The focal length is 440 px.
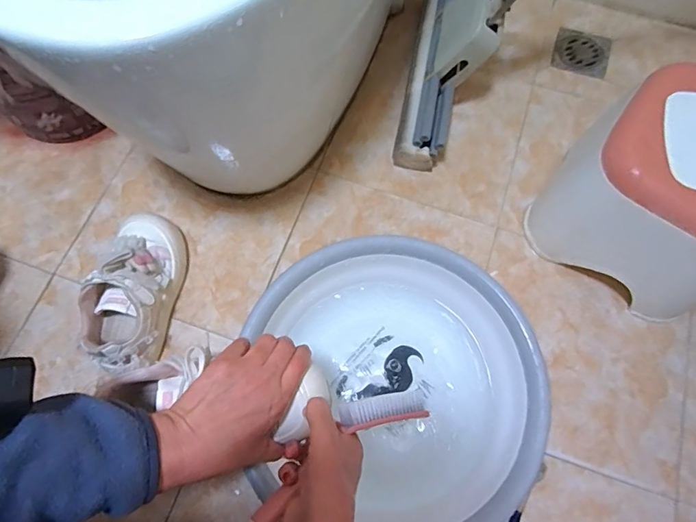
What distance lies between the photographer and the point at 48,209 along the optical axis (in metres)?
0.68

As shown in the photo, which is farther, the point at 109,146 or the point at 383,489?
the point at 109,146

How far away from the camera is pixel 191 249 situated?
670mm

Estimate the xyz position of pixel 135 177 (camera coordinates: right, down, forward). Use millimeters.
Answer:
(-338, -133, 707)

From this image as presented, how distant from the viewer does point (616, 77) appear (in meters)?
0.80

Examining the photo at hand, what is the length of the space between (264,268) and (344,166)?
21.4cm

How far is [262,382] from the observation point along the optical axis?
394mm

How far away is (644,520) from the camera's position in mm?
556

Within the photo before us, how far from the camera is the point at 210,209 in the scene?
694 millimetres

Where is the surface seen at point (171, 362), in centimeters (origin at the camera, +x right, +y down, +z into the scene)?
(-16.0, 9.3, 40.5)

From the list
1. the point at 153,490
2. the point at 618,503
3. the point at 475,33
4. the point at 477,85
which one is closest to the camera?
the point at 153,490

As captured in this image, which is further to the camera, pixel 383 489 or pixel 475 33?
pixel 475 33

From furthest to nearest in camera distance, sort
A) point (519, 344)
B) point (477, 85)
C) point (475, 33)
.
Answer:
point (477, 85)
point (475, 33)
point (519, 344)

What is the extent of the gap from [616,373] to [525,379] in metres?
0.21

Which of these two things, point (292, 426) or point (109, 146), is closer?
point (292, 426)

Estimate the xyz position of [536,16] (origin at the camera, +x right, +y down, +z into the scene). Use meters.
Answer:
(0.359, -0.468, 0.850)

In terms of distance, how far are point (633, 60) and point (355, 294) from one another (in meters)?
0.69

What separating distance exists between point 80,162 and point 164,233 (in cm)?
22.5

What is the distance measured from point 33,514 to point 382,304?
1.428 feet

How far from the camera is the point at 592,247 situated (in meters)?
0.59

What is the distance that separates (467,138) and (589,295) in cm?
31.9

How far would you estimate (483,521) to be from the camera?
1.472ft

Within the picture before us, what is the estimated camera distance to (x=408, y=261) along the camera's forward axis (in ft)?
1.84
